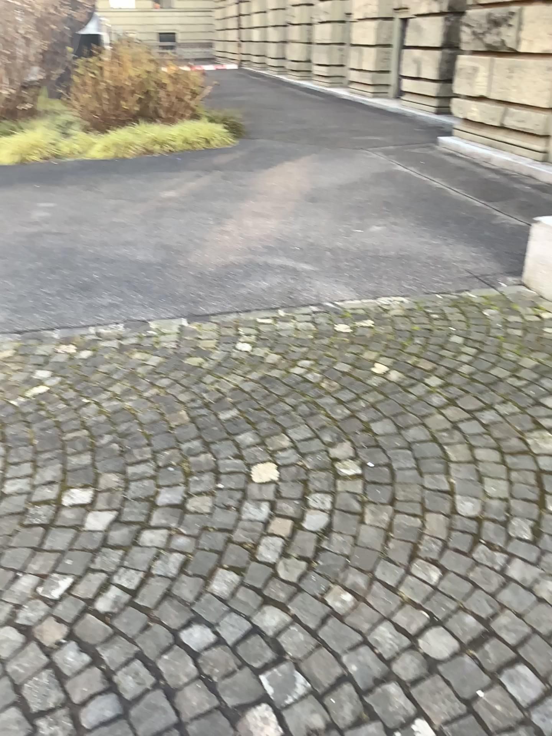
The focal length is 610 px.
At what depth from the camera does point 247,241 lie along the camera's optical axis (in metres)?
4.77

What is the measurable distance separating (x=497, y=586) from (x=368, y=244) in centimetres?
326

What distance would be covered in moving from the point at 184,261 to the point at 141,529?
251cm

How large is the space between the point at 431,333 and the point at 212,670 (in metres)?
2.19

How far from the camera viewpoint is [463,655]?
1.57 meters

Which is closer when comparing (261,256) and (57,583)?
(57,583)

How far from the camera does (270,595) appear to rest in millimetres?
1749

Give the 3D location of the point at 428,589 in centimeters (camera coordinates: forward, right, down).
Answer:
(176, 44, 66)

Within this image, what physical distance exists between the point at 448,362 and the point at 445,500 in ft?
3.39

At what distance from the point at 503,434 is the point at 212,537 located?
123cm

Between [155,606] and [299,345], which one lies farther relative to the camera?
[299,345]

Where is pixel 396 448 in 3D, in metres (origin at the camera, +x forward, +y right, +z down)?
(2.37, 0.47, 0.34)

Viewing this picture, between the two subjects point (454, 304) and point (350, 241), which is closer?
point (454, 304)

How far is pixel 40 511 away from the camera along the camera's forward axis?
207cm

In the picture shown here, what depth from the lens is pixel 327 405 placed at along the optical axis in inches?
104

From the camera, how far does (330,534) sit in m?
1.97

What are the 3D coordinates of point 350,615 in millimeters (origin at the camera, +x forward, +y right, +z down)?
(1686, 209, 704)

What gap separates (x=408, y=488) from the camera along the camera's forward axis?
2154 mm

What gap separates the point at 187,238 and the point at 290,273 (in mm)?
1127

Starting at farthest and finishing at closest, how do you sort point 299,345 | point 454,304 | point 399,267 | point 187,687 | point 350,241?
point 350,241 > point 399,267 > point 454,304 > point 299,345 > point 187,687

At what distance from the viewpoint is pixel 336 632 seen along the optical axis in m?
1.64

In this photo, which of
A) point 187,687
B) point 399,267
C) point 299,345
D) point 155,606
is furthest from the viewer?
point 399,267

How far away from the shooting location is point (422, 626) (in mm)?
1650
